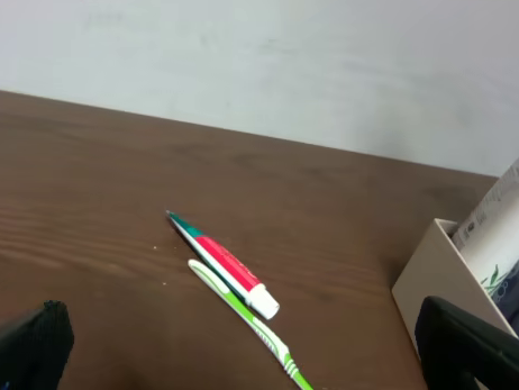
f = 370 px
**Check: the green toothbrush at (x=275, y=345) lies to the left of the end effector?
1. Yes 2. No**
2.

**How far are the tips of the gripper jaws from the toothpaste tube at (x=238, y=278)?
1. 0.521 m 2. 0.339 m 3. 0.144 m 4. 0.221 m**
4.

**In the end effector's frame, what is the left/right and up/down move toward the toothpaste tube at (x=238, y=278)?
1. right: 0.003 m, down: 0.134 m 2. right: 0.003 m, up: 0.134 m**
1.

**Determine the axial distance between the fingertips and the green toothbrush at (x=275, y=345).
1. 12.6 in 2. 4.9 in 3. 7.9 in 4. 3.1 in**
2.

